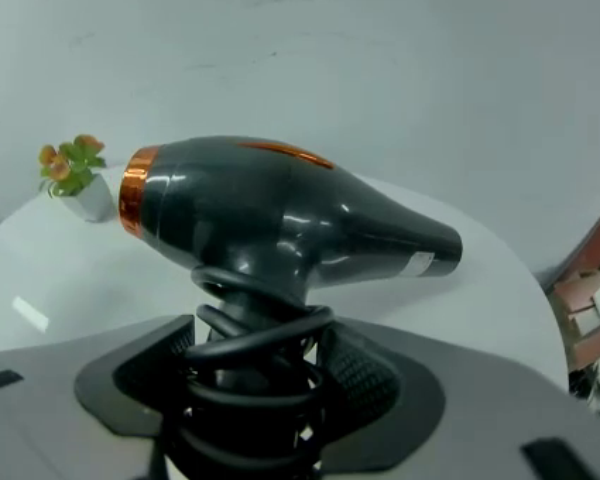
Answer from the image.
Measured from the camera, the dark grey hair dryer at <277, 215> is 10.3 cm away.
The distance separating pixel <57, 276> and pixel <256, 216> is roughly 29.9 cm.
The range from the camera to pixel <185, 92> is 29.0 cm.
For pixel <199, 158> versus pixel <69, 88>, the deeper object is pixel <69, 88>.
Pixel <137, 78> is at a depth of 25.4 cm.
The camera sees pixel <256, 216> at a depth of 10.1 cm.
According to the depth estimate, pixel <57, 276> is 16.6 cm from the camera.
